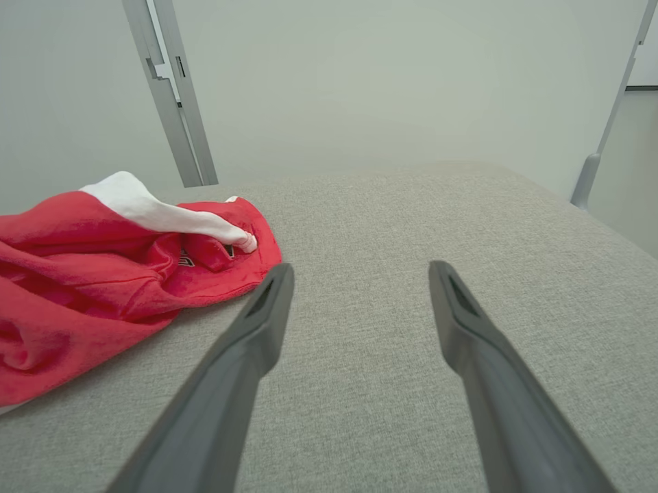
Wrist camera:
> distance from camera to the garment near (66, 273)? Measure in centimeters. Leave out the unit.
21.8
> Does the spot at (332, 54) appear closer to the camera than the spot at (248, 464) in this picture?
no
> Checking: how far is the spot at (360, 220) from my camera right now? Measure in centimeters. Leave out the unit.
35.0
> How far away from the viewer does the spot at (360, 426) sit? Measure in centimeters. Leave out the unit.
18.2
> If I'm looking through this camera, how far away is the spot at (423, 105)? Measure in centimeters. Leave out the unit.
73.2
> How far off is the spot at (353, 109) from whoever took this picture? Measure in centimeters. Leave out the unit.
71.8
